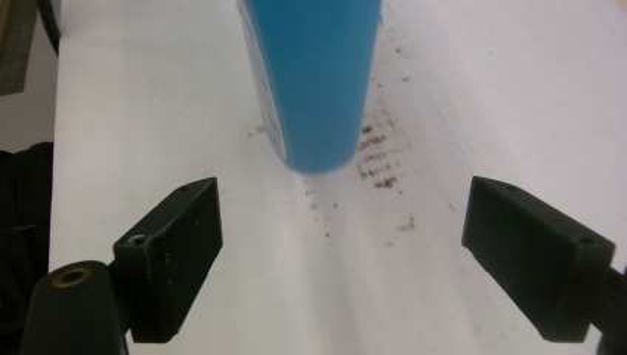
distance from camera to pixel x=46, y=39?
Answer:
It's 1222 millimeters away.
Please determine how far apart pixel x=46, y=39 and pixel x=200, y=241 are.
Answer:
The distance is about 1603 millimeters.
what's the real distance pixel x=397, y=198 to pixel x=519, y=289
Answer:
Straight line: 145 millimeters.
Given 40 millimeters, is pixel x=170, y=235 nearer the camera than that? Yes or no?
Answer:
no
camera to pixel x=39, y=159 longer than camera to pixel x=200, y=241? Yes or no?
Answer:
yes
